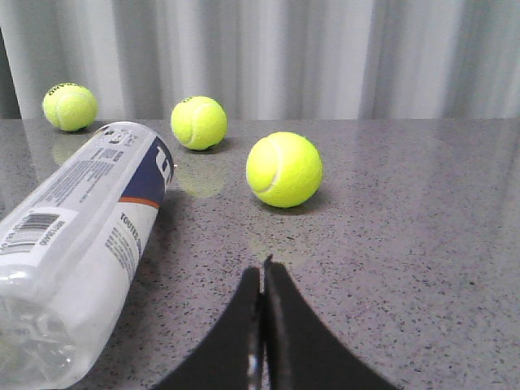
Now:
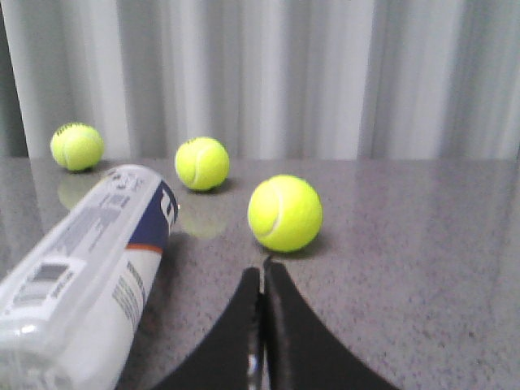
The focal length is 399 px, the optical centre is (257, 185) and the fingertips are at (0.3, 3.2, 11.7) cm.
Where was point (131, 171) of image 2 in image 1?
[124, 128]
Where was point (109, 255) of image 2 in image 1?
[101, 206]
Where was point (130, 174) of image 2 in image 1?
[123, 130]
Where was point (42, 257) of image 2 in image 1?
[31, 207]
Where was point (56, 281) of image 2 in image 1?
[45, 229]
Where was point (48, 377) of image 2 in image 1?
[40, 321]
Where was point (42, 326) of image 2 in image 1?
[31, 272]
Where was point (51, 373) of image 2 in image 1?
[43, 317]
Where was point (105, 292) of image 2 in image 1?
[97, 241]
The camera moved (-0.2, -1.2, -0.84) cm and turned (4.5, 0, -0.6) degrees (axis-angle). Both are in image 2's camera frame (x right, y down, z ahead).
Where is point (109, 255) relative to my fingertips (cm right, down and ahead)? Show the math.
In image 1: (101, 206)
Lens distortion: small
With the camera's turn undone = (101, 206) rotated by (-4.5, 0, 0.6) degrees = (100, 236)
Disparity in y = 236 − 255 = -19 px
Pixels from centre = 236 − 185 = 51 px
Depth = (focal length × move down − pixels from centre × move ahead) / disparity = (399 × (-1.2) − 51 × (-0.84)) / (-19) = (-478.8 − (-42.84)) / (-19) = -435.96 / (-19) = 22.9 cm
Right of the camera = (x − centre x) × depth / focal length = (109 − 257) × 22.9 / 399 = -8.5 cm
Down from the camera = (y − centre y) × depth / focal length = (255 − 185) × 22.9 / 399 = 4.0 cm
From the fingertips = (right, down, depth) − fingertips = (-8.5, 4.0, 22.9) − (0.3, 3.2, 11.7) = (-8.8, 0.8, 11.2) cm
Is that point where the fingertips would close? no
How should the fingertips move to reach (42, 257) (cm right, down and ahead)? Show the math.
In image 1: (31, 207)
Lens distortion: small
With the camera's turn undone = (31, 207) rotated by (-4.5, 0, 0.6) degrees = (29, 236)
Disparity in y = 236 − 257 = -21 px
Pixels from centre = 236 − 185 = 51 px
Depth = (focal length × move down − pixels from centre × move ahead) / disparity = (399 × (-1.2) − 51 × (-0.84)) / (-21) = (-478.8 − (-42.84)) / (-21) = -435.96 / (-21) = 20.8 cm
Right of the camera = (x − centre x) × depth / focal length = (42 − 257) × 20.8 / 399 = -11.2 cm
Down from the camera = (y − centre y) × depth / focal length = (257 − 185) × 20.8 / 399 = 3.8 cm
From the fingertips = (right, down, depth) − fingertips = (-11.2, 3.8, 20.8) − (0.3, 3.2, 11.7) = (-11.5, 0.6, 9.1) cm
Is that point where the fingertips would close? no
